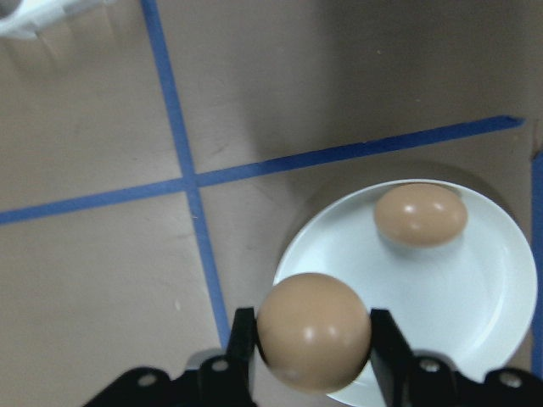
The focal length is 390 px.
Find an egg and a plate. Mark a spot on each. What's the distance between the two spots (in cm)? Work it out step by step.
Egg: pixel (314, 331), depth ≈ 13.1 cm
Plate: pixel (475, 297), depth ≈ 28.8 cm
Gap across the image ≈ 13.7 cm
Depth gap = 28.8 − 13.1 = 15.7 cm
Distance = √(gap across the image² + depth gap²) = √(13.7² + 15.7²) = 20.8 cm
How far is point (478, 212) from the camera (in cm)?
26.4
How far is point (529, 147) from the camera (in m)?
0.265
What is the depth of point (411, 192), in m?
0.246
